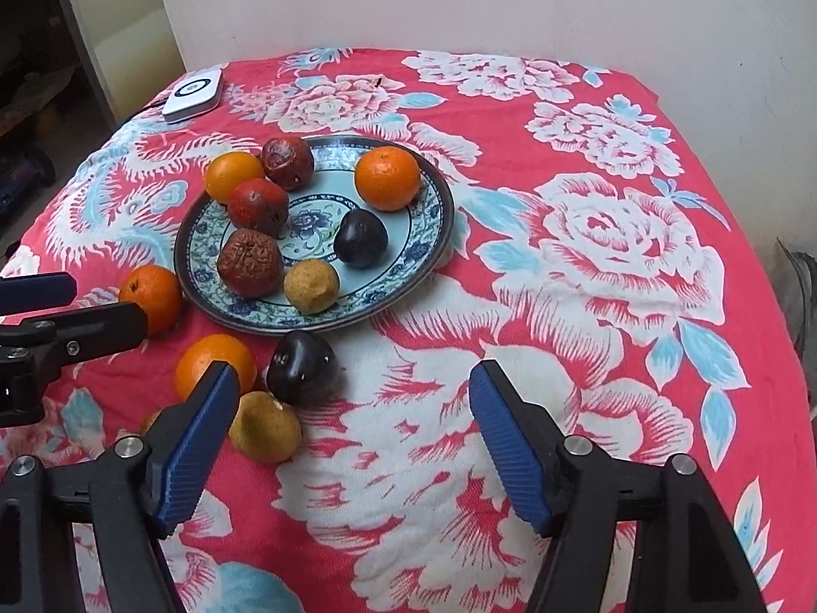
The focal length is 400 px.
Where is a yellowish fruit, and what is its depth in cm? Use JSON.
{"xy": [267, 430], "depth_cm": 12.2}
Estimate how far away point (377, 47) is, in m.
0.40
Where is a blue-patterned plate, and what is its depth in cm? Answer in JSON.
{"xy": [421, 228], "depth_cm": 19.7}
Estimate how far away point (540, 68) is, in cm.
34.4
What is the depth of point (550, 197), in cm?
21.3
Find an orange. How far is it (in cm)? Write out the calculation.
Pixel: (386, 172)
Opposite edges: (354, 178), (420, 178)
Apparent size = 420 - 354 = 66 px
Actual size ~ 3.4 cm
Distance = focal length * actual size / apparent size = 400 * 3.4 / 66 = 20.6 cm
